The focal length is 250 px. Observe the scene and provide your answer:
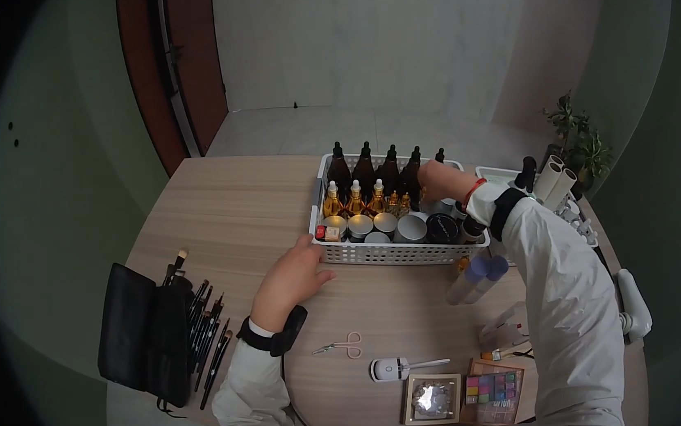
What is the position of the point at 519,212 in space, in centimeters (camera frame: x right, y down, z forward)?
(20.7, -0.1, 24.1)

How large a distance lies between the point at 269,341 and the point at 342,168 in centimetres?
39.4

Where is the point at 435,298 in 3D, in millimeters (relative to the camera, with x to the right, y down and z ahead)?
(173, 160, 424)

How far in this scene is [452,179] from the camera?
0.344 m

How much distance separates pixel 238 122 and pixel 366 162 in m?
2.144

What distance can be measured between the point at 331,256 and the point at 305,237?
0.099m

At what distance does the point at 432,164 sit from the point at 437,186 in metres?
0.051

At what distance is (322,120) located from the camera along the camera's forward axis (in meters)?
2.330

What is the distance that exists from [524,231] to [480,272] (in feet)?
0.413

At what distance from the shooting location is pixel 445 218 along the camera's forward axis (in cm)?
45.2

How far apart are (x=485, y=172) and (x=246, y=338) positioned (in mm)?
600

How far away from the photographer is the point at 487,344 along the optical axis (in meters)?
0.343

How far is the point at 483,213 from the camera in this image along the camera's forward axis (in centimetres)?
28.7

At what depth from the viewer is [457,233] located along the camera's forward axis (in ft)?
1.411

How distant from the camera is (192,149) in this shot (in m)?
1.849

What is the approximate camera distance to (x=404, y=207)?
51.3cm

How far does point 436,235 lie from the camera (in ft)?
1.422

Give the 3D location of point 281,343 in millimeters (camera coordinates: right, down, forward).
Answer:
(-75, 158, 275)
